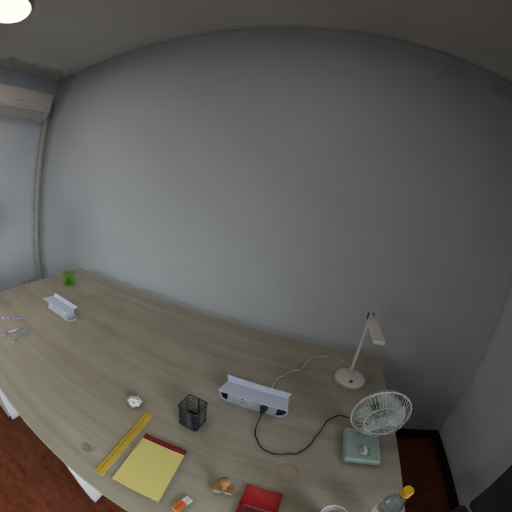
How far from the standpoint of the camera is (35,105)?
5.134ft

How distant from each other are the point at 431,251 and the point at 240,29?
1859 millimetres

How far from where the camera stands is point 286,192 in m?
1.396

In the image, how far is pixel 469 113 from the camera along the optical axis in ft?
3.188

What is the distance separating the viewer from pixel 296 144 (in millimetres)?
1328

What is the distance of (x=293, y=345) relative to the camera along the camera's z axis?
4.467 feet

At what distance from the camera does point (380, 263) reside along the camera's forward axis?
51.72 inches

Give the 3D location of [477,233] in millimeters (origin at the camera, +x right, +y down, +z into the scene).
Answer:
(1291, -131, 1099)

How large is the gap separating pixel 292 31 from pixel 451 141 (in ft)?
3.851

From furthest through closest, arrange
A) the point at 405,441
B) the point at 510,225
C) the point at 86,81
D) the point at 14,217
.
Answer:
the point at 14,217 > the point at 86,81 > the point at 405,441 > the point at 510,225

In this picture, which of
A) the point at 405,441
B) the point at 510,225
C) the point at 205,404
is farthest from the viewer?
the point at 405,441

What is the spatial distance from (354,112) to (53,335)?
199.2 centimetres

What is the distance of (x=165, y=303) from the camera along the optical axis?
1.614 m

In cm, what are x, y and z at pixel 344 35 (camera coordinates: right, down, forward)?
(54.1, -134.9, 109.2)

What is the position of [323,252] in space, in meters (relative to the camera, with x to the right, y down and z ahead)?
(0.377, -0.020, 1.398)

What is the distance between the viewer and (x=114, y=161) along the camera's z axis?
171.0cm

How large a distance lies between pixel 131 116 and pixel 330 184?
154.1 centimetres

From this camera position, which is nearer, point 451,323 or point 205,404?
point 205,404

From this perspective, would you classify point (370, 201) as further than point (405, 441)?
No

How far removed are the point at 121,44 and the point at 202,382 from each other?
244.1 centimetres

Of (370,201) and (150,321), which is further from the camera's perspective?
(150,321)

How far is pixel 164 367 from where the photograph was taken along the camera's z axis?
1.007 meters

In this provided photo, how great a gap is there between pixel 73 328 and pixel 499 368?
2501 millimetres
